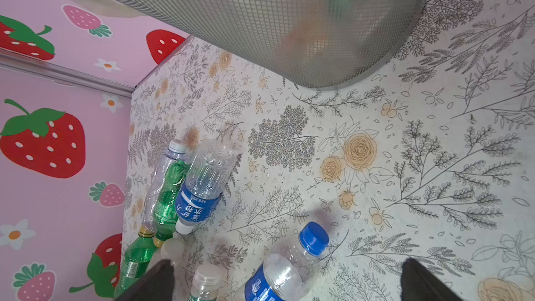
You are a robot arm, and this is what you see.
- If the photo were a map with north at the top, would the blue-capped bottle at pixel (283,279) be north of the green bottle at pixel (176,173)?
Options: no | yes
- no
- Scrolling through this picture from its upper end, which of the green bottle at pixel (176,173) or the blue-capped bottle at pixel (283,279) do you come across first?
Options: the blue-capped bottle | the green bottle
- the green bottle
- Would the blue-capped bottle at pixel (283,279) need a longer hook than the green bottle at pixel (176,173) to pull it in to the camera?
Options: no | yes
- no
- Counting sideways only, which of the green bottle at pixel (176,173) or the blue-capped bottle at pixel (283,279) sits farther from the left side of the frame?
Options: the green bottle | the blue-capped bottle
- the blue-capped bottle
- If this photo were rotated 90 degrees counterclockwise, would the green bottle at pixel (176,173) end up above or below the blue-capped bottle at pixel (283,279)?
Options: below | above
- below
